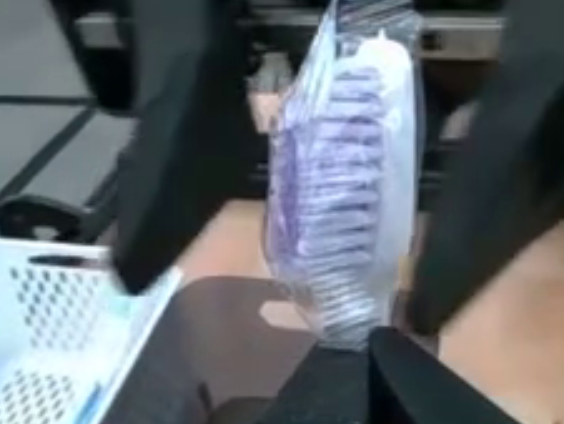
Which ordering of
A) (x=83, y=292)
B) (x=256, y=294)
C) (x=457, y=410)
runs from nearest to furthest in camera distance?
(x=457, y=410) → (x=256, y=294) → (x=83, y=292)

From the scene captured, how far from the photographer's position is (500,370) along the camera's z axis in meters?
0.456

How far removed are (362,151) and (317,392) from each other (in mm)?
27

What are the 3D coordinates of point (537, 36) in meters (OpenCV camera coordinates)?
(0.045, -0.031, 0.143)

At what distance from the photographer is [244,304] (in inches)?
16.76

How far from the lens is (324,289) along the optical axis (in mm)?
96

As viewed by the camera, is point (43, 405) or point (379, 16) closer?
point (379, 16)

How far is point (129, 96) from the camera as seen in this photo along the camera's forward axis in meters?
0.230

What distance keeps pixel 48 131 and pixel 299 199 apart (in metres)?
2.617

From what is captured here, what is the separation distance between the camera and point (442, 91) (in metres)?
0.192

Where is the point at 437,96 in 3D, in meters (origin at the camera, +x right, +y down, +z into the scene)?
(0.037, -0.027, 0.194)

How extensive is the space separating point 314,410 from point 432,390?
0.044 feet

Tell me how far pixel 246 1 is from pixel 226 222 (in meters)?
0.421

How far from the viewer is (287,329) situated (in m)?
0.428

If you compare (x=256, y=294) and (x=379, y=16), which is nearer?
(x=379, y=16)

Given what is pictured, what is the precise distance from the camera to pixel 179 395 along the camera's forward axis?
1.372 ft

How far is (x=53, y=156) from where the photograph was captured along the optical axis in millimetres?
2446

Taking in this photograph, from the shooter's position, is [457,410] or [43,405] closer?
[457,410]

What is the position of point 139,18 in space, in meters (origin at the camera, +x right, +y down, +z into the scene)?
(-0.031, -0.042, 0.176)

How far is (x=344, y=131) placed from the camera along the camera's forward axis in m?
0.091

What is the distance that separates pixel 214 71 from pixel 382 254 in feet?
0.290

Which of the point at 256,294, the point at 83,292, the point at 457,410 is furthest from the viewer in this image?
the point at 83,292

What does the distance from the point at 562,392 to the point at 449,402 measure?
0.387m
